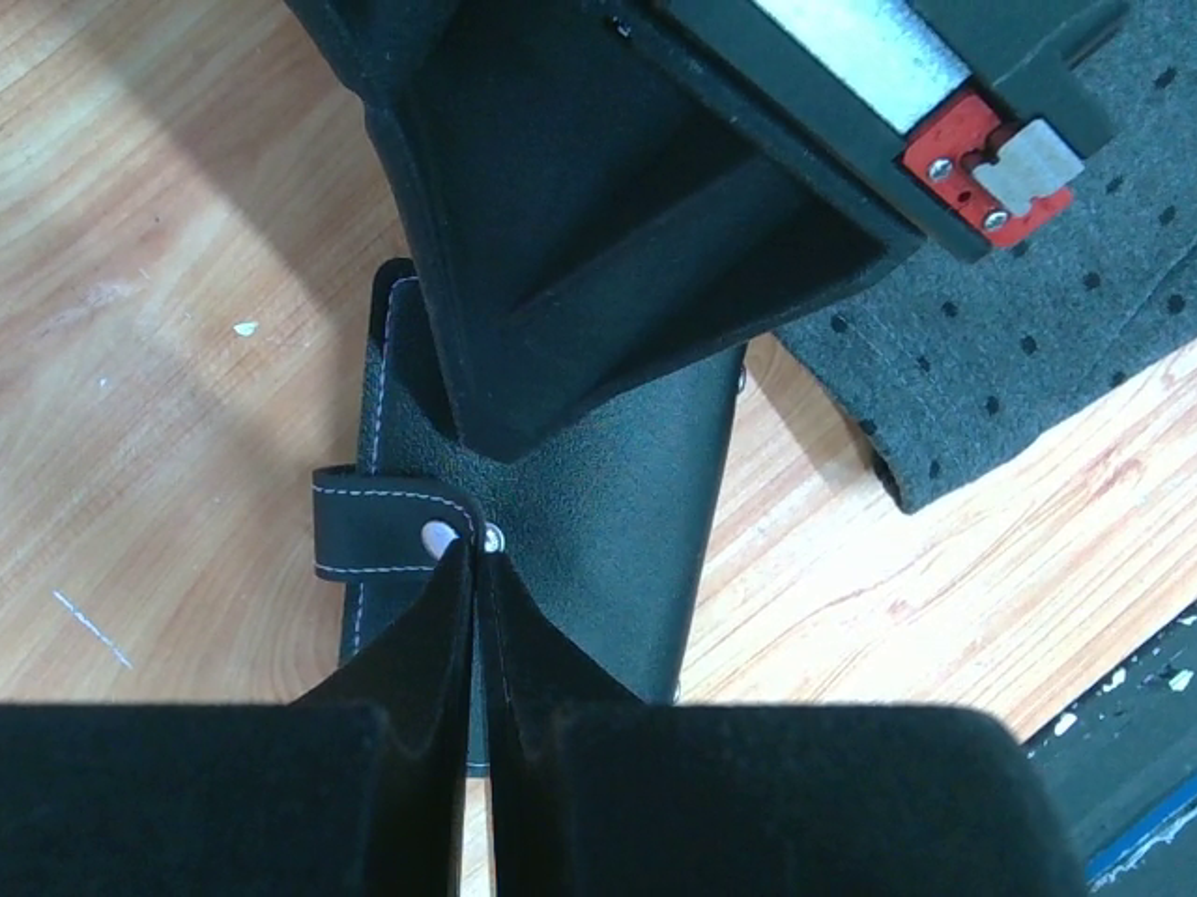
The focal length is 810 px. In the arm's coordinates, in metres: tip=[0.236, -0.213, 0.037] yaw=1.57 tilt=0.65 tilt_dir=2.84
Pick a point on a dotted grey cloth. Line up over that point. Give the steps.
Dotted grey cloth: at (969, 354)
Going straight down, the gripper lands at: (454, 507)
Error right in the picture: about 0.115 m
Error up in the picture: about 0.034 m
Picture right, in the arm's axes = (cos(yaw), sin(yaw)) = (cos(1.57), sin(1.57)) = (0.001, 1.000)
Picture up, in the arm's axes = (-sin(yaw), cos(yaw)) = (-1.000, 0.001)
Move = error right * picture right + error up * picture up = 0.115 * (0.001, 1.000) + 0.034 * (-1.000, 0.001) = (-0.034, 0.115) m
New position = tip + move = (0.236, -0.213) + (-0.034, 0.115) = (0.202, -0.098) m
Length of the move = sqrt((-0.034)^2 + 0.115^2) = 0.120 m
Already lined up (within 0.02 m)? 0.120 >= 0.02, so no
